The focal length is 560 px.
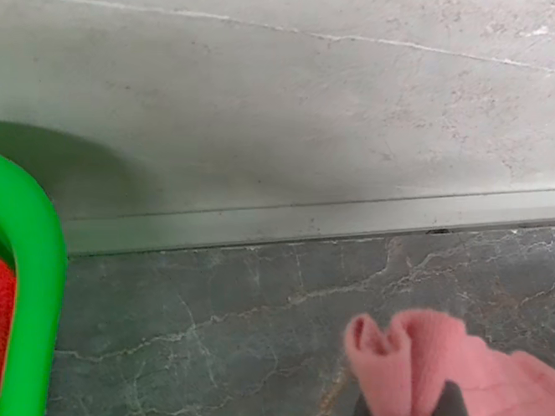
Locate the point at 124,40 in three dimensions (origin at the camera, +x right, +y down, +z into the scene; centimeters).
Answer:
(-5.9, -6.5, 24.1)

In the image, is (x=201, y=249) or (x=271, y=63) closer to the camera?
(x=271, y=63)

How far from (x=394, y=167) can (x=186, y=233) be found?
0.13 metres

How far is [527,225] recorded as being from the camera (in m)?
0.34

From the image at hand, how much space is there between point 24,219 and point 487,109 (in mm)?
214

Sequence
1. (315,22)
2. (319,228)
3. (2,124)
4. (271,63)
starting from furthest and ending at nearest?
1. (319,228)
2. (2,124)
3. (271,63)
4. (315,22)

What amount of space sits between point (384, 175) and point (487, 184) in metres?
0.07

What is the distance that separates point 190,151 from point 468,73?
0.15m

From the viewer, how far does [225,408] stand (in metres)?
0.32

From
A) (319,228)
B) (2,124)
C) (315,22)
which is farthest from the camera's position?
(319,228)

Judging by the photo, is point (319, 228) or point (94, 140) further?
point (319, 228)

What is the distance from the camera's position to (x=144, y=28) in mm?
234

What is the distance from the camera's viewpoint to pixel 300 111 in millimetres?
282

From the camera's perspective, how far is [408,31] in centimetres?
23.0

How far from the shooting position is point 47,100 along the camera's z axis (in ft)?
0.90

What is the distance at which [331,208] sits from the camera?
0.35m

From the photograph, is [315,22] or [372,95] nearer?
[315,22]

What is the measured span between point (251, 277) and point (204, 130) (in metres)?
0.09

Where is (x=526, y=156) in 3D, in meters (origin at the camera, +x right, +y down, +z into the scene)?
(0.155, -0.029, 0.325)

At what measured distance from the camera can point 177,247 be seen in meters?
0.35

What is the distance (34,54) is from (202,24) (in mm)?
69

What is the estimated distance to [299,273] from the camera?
1.115ft

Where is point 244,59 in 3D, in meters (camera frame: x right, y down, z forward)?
(-0.013, -0.061, 0.249)
